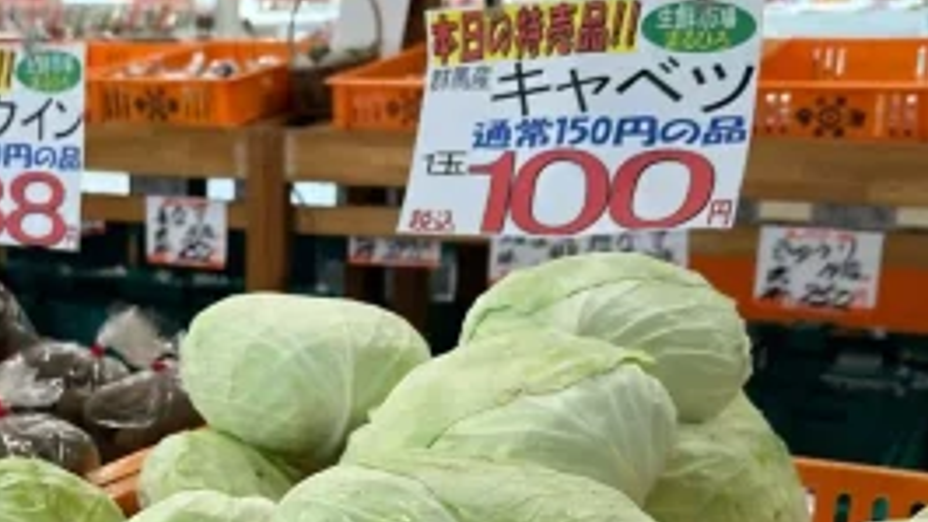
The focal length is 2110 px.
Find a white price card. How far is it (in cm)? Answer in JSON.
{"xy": [586, 117], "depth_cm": 156.7}
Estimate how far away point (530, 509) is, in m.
0.934
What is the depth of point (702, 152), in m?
1.556
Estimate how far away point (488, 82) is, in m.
1.587
